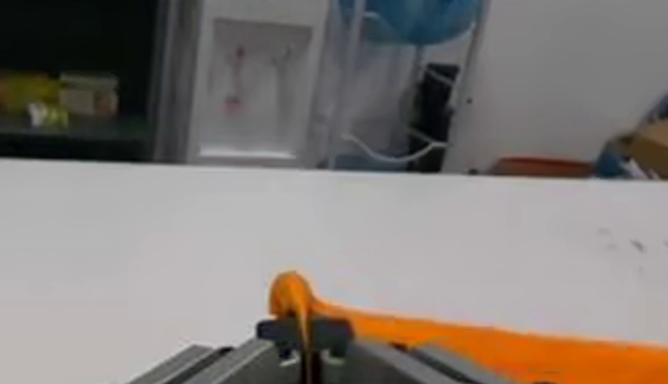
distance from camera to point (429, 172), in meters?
around 2.047 m
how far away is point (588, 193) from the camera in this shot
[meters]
around 0.732 m
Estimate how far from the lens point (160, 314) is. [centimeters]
around 38.8 cm
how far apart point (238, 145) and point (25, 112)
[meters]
around 0.539 m
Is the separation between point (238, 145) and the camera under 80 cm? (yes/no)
no
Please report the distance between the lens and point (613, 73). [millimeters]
around 2379 mm
